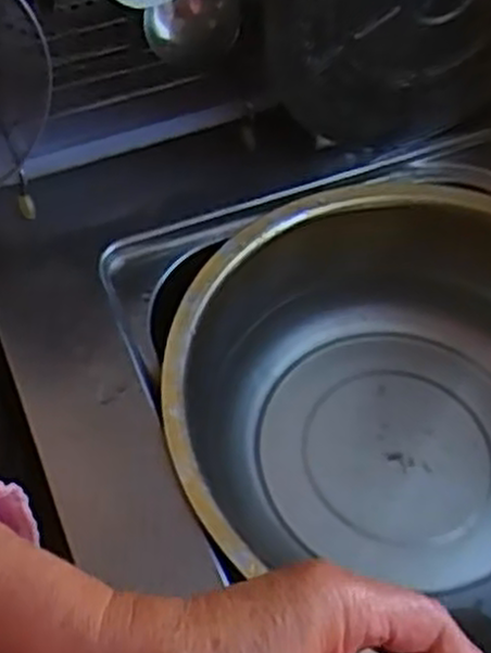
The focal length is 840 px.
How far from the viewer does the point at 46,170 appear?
0.66 meters

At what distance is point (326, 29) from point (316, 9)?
1.9 cm

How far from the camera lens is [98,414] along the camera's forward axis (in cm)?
59.5

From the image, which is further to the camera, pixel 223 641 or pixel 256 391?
pixel 256 391

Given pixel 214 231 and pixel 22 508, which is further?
pixel 214 231

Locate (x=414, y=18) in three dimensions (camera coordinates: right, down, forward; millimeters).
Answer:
(125, -231, 660)

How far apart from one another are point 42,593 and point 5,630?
16 mm

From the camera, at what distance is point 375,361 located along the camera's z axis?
2.473ft

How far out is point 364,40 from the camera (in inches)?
25.64

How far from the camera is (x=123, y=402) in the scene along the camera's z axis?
59.2 cm

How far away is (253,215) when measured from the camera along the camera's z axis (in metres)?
0.70

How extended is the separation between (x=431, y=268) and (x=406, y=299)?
0.112 ft

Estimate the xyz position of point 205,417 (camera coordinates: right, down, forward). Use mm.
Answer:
(-31, 70, 641)

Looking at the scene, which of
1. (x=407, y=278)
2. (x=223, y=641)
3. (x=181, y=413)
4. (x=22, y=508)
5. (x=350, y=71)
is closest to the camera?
(x=223, y=641)

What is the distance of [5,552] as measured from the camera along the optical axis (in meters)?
0.28

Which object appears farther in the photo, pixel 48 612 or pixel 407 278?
pixel 407 278

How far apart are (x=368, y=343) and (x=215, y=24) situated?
0.31m

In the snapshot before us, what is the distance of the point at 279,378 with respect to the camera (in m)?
0.73

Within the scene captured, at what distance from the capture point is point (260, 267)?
70.5 centimetres

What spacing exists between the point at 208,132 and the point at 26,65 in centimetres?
15.8

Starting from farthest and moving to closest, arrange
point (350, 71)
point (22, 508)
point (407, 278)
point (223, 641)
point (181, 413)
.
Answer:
point (407, 278)
point (350, 71)
point (181, 413)
point (22, 508)
point (223, 641)

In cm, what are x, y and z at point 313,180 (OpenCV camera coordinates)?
(5.5, -12.2, 72.2)

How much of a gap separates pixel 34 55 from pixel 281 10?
0.20 m
